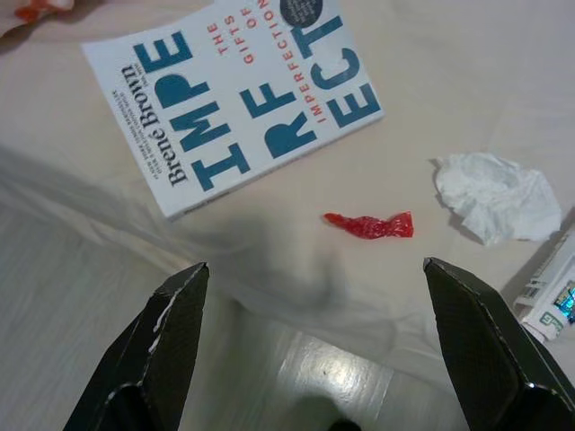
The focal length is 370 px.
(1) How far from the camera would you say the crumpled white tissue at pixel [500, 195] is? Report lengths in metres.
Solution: 0.267
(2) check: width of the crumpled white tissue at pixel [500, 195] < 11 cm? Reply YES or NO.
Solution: YES
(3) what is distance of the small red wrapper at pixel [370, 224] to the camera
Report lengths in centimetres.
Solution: 26.4
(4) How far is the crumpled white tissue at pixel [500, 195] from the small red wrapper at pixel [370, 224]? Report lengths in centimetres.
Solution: 9.9
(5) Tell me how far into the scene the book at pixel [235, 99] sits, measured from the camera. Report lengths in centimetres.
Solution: 28.1
